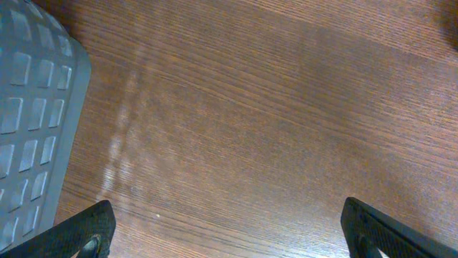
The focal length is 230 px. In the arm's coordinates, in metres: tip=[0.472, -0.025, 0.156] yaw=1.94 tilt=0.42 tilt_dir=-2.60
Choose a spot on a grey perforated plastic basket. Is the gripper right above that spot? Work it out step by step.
Grey perforated plastic basket: at (45, 65)
Going straight down, the gripper lands at: (239, 154)
Offset right in the picture ≈ -0.155 m
Offset up in the picture ≈ 0.079 m
Picture right, in the arm's axes = (cos(yaw), sin(yaw)) = (cos(1.94), sin(1.94)) = (-0.361, 0.933)
Picture up, in the arm's axes = (-sin(yaw), cos(yaw)) = (-0.933, -0.361)
Move = offset right × picture right + offset up × picture up = -0.155 × (-0.361, 0.933) + 0.079 × (-0.933, -0.361) = (-0.018, -0.173) m
Target = tip + move = (0.472, -0.025) + (-0.018, -0.173) = (0.454, -0.198) m
Length of the move = √((-0.018)² + (-0.173)²) = 0.174 m
Lined up (within 0.02 m)? 0.174 ≥ 0.02, so no
